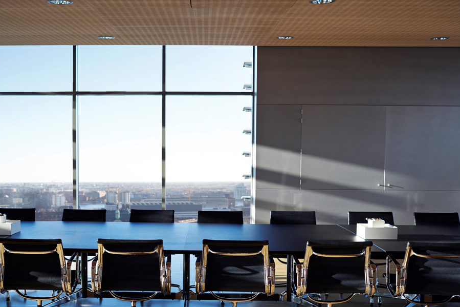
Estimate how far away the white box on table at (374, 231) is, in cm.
403.5
